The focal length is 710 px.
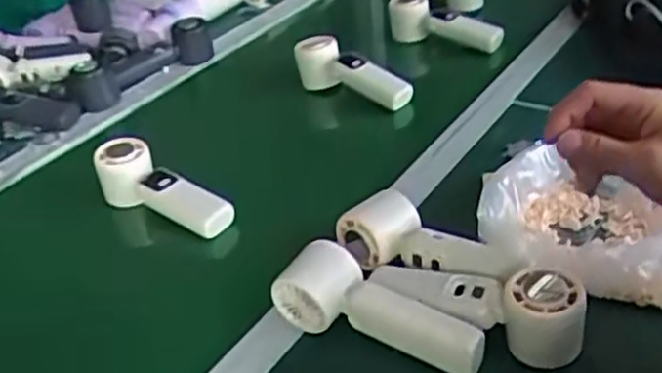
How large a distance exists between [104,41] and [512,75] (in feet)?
1.88

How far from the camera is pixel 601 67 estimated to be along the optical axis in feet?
3.14

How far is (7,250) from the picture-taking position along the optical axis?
0.81m

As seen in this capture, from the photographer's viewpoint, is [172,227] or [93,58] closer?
[172,227]

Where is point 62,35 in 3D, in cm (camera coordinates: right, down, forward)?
(-40.6, -22.8, 107.2)

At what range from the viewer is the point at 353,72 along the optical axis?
34.28 inches

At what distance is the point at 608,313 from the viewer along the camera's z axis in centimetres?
54.5

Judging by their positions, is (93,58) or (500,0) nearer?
(93,58)

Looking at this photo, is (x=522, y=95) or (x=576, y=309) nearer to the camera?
(x=576, y=309)

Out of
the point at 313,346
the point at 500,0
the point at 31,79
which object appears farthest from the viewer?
the point at 500,0

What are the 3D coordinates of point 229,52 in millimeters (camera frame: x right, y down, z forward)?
(-151, -201, 1060)

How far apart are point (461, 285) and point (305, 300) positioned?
4.78 inches

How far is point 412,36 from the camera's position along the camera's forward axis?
1.02 meters

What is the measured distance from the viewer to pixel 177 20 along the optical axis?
1043 mm

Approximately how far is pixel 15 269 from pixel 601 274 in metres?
0.64

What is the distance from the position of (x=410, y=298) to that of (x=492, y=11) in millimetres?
724

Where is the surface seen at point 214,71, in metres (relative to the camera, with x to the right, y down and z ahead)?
(-0.172, -0.169, 1.045)

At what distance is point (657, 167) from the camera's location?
442 mm

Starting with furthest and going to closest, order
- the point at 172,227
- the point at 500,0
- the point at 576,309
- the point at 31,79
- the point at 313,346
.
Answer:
1. the point at 500,0
2. the point at 31,79
3. the point at 172,227
4. the point at 313,346
5. the point at 576,309

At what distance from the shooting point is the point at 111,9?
1.06 metres

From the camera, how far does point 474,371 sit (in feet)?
1.68

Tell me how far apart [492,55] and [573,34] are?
118 mm

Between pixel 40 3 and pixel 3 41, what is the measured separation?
0.717ft
